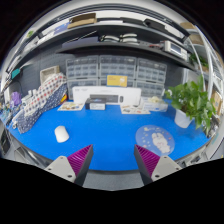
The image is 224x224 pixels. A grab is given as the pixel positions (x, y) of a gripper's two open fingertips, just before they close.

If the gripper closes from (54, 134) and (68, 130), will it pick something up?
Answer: Yes

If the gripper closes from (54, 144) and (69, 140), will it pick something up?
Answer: No

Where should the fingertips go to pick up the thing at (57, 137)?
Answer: [[54, 138], [68, 131]]

